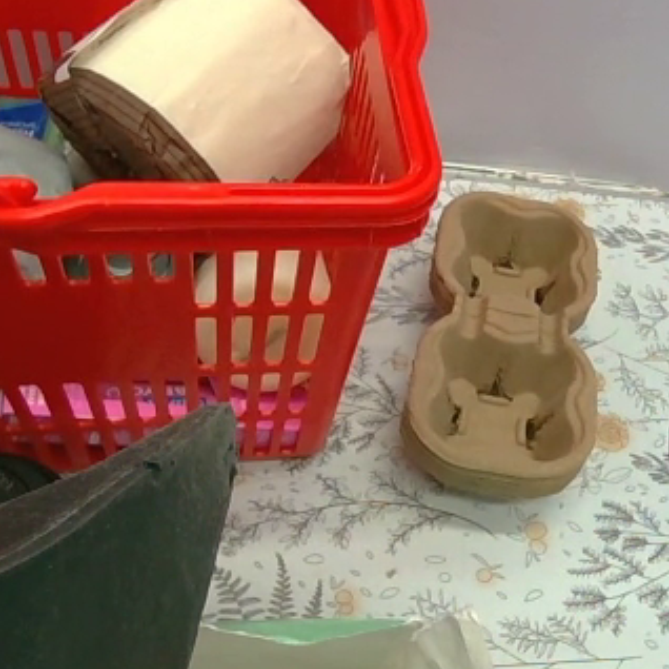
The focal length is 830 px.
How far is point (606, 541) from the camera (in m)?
0.486
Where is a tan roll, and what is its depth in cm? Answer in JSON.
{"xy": [209, 66], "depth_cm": 38.1}
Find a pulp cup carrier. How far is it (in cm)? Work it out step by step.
Location: (501, 352)
Endpoints: (424, 334), (590, 362)
Apparent size = sqrt((590 - 424)^2 + (362 - 334)^2) = 168 px
True size: about 10.1 cm
Depth = focal length * true size / apparent size = 830 * 10.1 / 168 = 49.9 cm
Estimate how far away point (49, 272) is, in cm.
29.4
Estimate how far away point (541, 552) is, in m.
0.474
